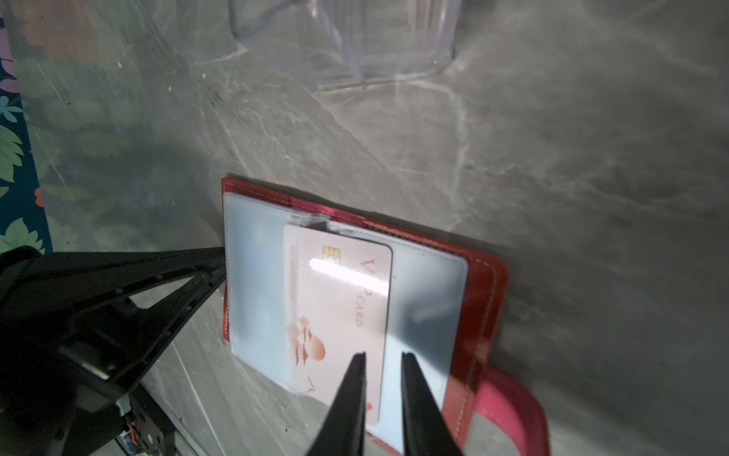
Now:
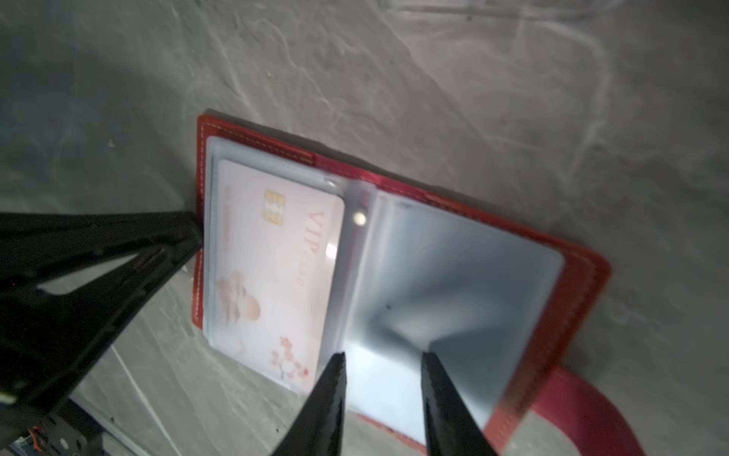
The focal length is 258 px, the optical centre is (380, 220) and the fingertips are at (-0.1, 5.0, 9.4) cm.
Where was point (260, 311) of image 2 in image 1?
[262, 321]
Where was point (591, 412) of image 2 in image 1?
[521, 413]
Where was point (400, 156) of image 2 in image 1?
[338, 191]
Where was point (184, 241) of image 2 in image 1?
[217, 270]
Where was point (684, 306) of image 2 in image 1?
[574, 300]
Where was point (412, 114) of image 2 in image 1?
[340, 159]
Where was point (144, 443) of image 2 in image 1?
[200, 441]
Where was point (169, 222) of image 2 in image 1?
[206, 255]
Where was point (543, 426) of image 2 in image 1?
[488, 430]
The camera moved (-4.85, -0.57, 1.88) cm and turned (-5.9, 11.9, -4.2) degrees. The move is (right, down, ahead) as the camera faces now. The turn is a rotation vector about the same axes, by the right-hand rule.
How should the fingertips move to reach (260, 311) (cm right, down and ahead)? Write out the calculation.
Match in image 1: (262, 321)
Lens distortion: small
With the camera's turn undone = (262, 321) rotated by (5.9, -11.9, 4.2) degrees = (188, 291)
Disparity in x = 188 - 260 = -72 px
Pixels from centre = 188 - 380 = -192 px
Depth = (focal length * move right - pixels from centre * move ahead) / disparity = (258 * (-4.85) - (-192) * 1.88) / (-72) = (-1251.3 - (-360.96)) / (-72) = -890.34 / (-72) = 12.4 cm
Right of the camera ~ -5.8 cm
Down from the camera ~ 4.1 cm
Offset = (right, down, depth) - fingertips = (-5.8, 4.1, 12.4) - (-0.1, 5.0, 9.4) = (-5.7, -0.9, 3.0) cm
Would closing now pinch that exact spot? no
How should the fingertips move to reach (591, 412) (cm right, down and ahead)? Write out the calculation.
Match in image 1: (521, 413)
Lens distortion: small
With the camera's turn undone = (521, 413) rotated by (5.9, -11.9, 4.2) degrees = (440, 368)
Disparity in x = 440 - 591 = -151 px
Pixels from centre = 440 - 380 = 60 px
Depth = (focal length * move right - pixels from centre * move ahead) / disparity = (258 * (-4.85) - 60 * 1.88) / (-151) = (-1251.3 - 112.8) / (-151) = -1364.1 / (-151) = 9.0 cm
Right of the camera ~ 7.4 cm
Down from the camera ~ 6.4 cm
Offset = (right, down, depth) - fingertips = (7.4, 6.4, 9.0) - (-0.1, 5.0, 9.4) = (7.5, 1.4, -0.4) cm
Would closing now pinch that exact spot? no
